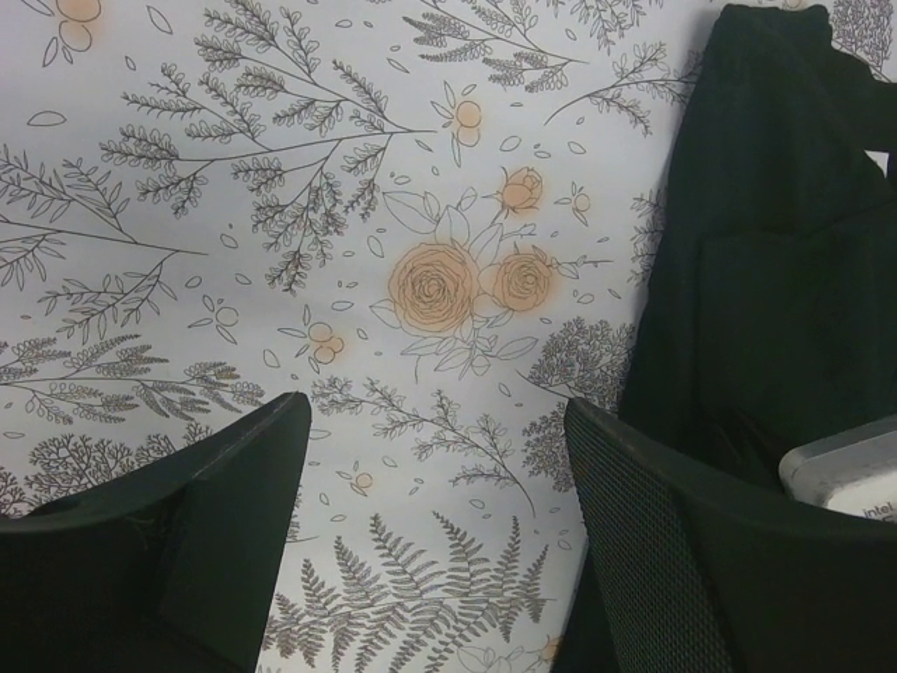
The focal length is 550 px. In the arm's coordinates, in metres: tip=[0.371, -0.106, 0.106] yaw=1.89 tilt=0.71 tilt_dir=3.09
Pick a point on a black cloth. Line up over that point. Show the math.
Black cloth: at (767, 325)
Going straight down, the gripper lands at: (372, 338)
Offset right in the picture ≈ 0.202 m
Offset up in the picture ≈ -0.003 m
Picture right, in the arm's axes = (cos(yaw), sin(yaw)) = (cos(1.89), sin(1.89)) = (-0.314, 0.949)
Picture up, in the arm's axes = (-sin(yaw), cos(yaw)) = (-0.949, -0.314)
Move = offset right * picture right + offset up * picture up = 0.202 * (-0.314, 0.949) + (-0.003) * (-0.949, -0.314) = (-0.061, 0.193) m
Target = tip + move = (0.371, -0.106) + (-0.061, 0.193) = (0.310, 0.087) m
Length of the move = sqrt((-0.061)^2 + 0.193^2) = 0.202 m
Lined up to begin with (within 0.02 m)? 0.202 >= 0.02, so no
